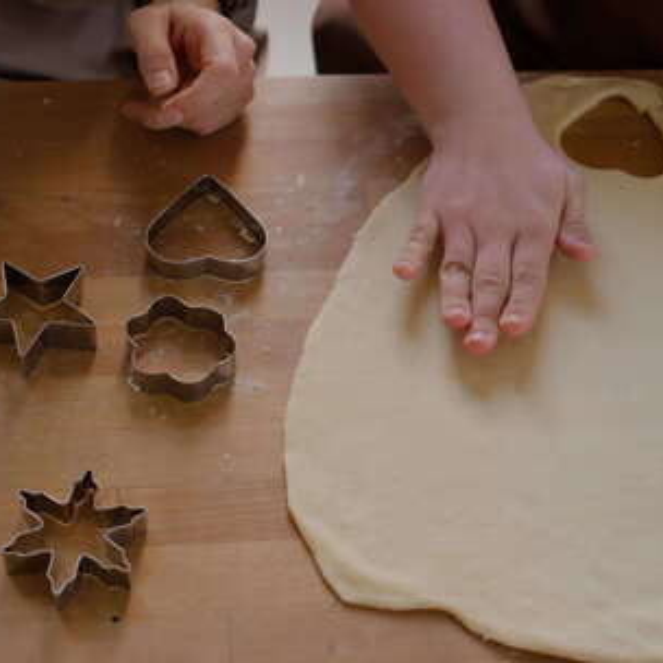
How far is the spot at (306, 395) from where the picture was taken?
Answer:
About 102.0 cm
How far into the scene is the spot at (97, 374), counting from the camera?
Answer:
About 102.9 cm
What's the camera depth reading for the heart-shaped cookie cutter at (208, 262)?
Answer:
About 106.3 cm
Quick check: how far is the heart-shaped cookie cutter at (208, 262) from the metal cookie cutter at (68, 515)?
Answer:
About 18.9 cm
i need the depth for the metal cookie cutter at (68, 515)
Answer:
About 97.9 cm
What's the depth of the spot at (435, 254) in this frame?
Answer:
About 107.7 cm
